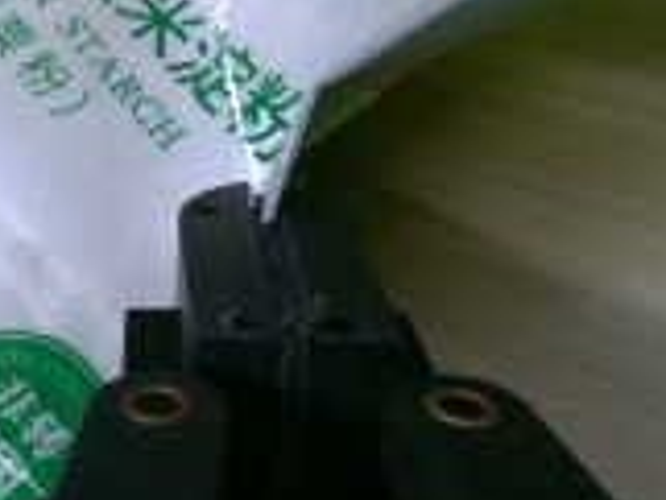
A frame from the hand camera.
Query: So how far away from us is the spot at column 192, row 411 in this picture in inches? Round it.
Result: 3 in
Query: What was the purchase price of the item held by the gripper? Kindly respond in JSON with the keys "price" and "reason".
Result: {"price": null, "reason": "The purchase price cannot be determined from the photograph."}
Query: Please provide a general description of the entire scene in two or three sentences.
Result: A black two-jaw gripper with brass-coloured rings at its joints is closed on the edge of a white starch package printed in green with Chinese and English text. The package occupies the left and upper part of the view, with a round green emblem at the lower left. A blurred, light brown surface resembling wood grain is visible on the right.
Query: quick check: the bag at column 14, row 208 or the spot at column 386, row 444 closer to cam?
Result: The spot at column 386, row 444
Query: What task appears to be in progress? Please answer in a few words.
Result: Gripping the edge of a package.
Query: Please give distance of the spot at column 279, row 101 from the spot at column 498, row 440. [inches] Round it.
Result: 2 in
